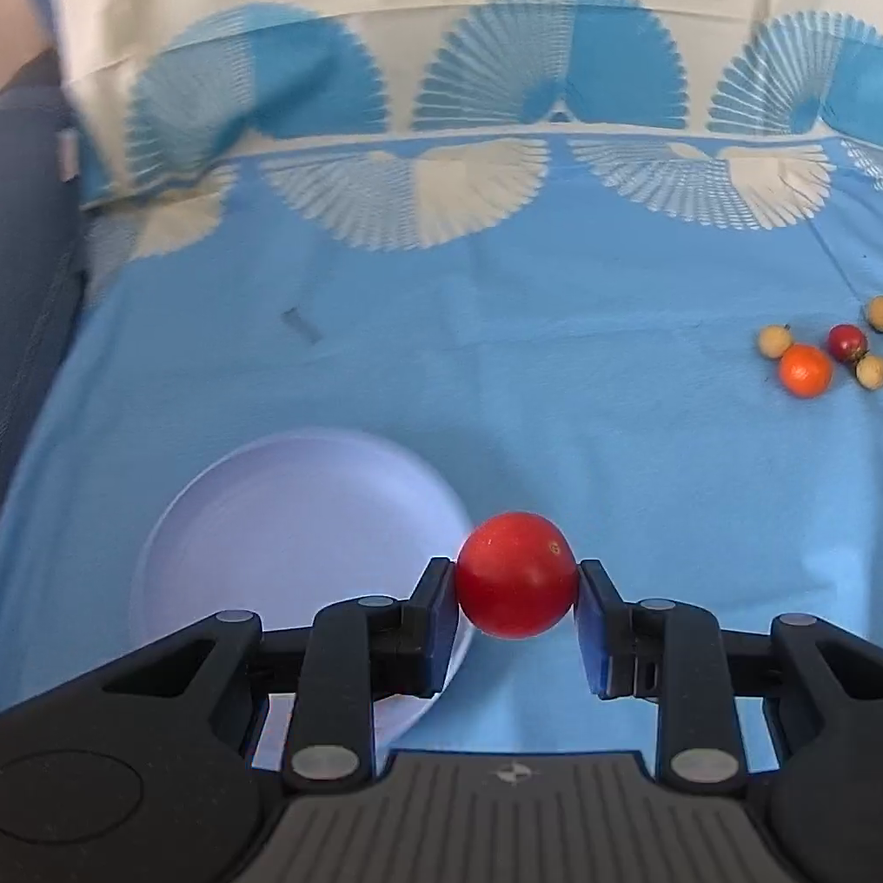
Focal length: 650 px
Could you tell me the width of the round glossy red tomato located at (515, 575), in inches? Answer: 1.0 in
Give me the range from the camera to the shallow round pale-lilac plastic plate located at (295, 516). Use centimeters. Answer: 35.9 cm
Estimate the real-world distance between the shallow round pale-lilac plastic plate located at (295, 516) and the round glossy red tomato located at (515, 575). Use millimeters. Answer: 264 mm
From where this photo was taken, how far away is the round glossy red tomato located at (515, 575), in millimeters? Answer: 131 mm
